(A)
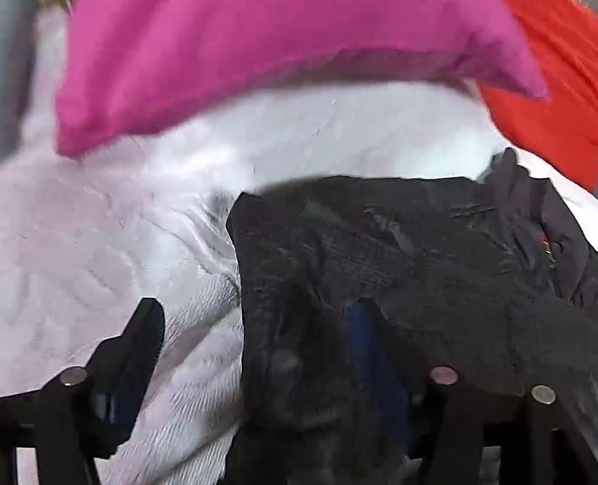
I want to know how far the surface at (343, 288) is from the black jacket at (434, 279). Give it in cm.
6.7
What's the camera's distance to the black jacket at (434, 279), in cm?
20.9
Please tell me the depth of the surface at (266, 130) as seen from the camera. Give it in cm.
24.8
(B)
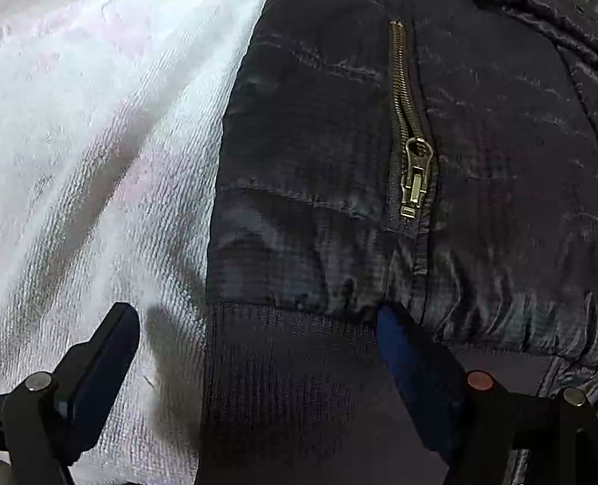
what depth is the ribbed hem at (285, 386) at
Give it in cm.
11.0
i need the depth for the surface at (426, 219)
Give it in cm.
12.5
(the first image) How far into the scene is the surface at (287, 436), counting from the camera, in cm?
13.4
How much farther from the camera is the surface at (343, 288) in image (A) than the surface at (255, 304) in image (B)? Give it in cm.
6.3
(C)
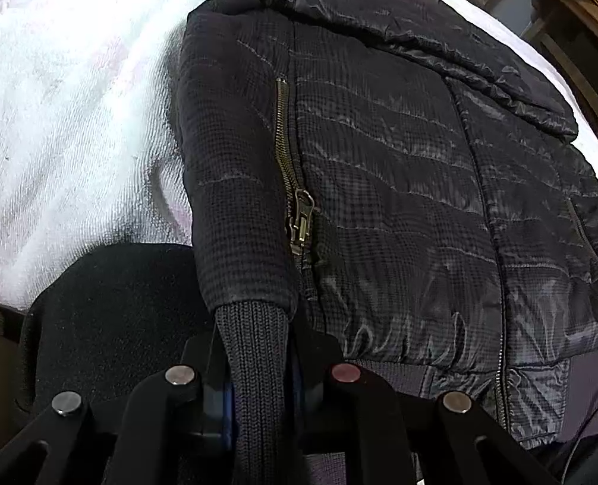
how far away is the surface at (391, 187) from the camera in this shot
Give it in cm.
20.4
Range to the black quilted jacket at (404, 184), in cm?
21.1
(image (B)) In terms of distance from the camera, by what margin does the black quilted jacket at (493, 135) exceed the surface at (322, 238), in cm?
3.4
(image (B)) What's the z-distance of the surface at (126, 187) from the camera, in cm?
14.4
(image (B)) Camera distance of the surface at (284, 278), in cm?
11.2
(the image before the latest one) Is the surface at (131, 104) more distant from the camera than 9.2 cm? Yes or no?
yes
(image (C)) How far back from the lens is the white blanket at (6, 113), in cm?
17.6
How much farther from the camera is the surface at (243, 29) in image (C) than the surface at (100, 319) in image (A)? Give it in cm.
7.1
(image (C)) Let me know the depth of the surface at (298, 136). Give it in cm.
19.7
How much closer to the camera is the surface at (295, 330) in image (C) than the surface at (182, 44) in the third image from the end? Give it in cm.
2.6
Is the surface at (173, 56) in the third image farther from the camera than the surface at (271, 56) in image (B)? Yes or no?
yes
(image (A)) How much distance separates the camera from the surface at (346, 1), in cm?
14.0
